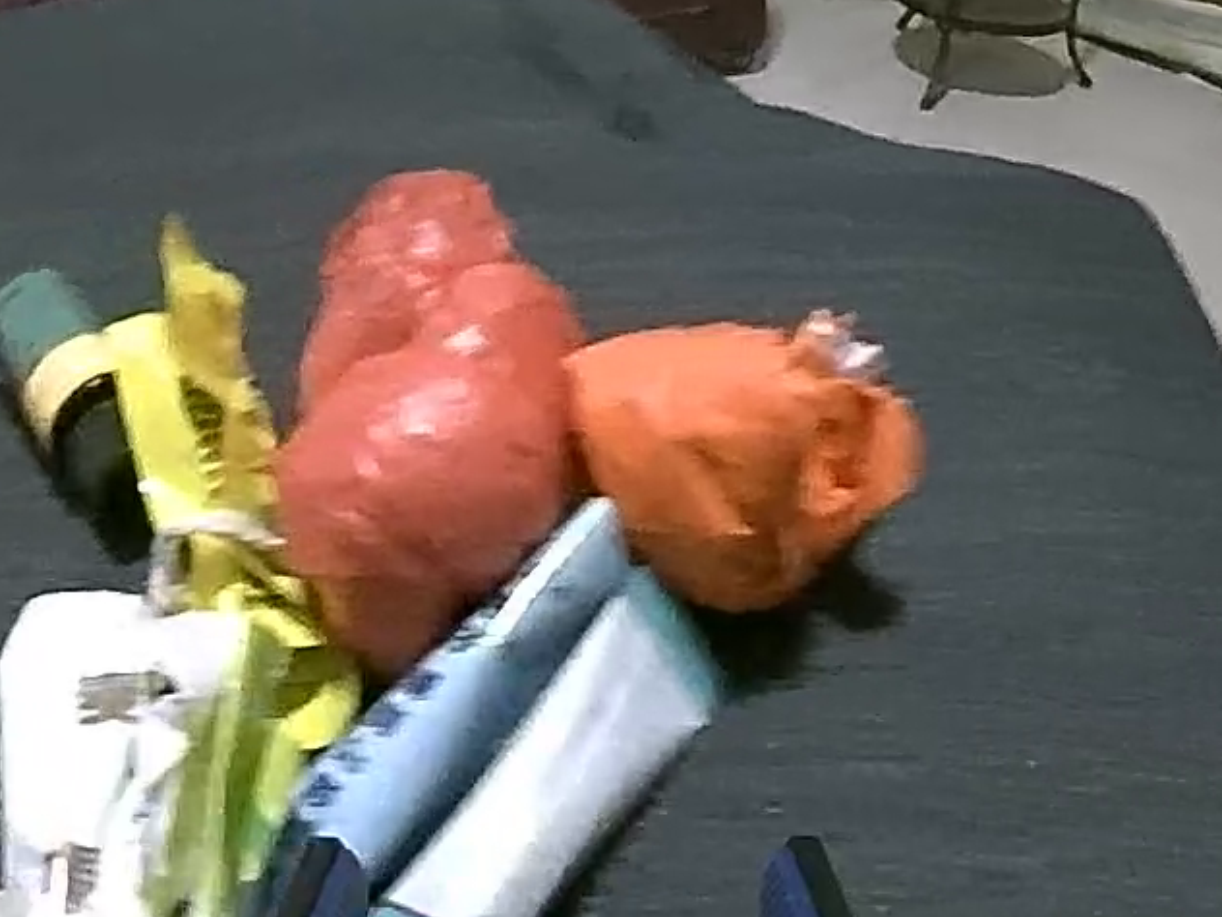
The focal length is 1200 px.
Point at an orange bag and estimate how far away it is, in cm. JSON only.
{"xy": [733, 463], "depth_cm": 15.1}
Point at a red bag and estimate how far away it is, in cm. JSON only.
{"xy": [424, 453], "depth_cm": 14.8}
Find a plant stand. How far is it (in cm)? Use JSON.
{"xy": [983, 0], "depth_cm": 156.6}
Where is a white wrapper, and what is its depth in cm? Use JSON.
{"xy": [86, 763], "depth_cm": 13.8}
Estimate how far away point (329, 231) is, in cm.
26.0
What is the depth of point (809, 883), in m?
0.11
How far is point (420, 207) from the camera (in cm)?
18.3
